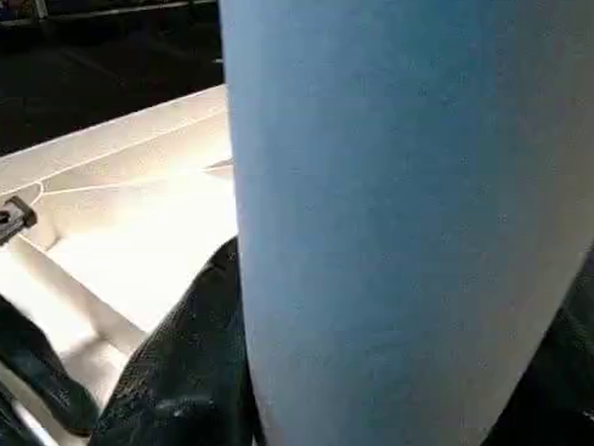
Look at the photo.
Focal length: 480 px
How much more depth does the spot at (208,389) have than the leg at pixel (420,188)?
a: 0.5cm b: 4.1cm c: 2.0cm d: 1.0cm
c: 2.0cm
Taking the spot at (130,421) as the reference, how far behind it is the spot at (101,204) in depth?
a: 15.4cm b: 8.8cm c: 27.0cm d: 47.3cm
c: 27.0cm
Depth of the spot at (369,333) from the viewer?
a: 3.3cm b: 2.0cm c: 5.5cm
c: 5.5cm
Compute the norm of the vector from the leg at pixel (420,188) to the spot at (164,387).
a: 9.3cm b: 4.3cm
b: 4.3cm
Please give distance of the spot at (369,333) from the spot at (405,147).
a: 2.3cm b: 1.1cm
a: 2.3cm
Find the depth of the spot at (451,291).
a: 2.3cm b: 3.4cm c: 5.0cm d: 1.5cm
c: 5.0cm
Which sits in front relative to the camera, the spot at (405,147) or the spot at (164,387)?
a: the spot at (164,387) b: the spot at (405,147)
b: the spot at (405,147)
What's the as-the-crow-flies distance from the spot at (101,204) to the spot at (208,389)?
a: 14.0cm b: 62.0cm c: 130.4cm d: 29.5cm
d: 29.5cm
